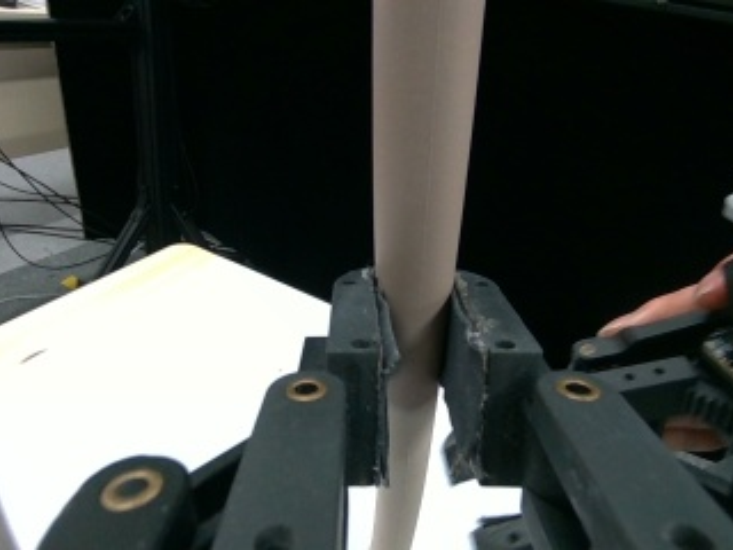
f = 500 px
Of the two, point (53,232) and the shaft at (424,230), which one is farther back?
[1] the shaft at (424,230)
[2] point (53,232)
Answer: [2]
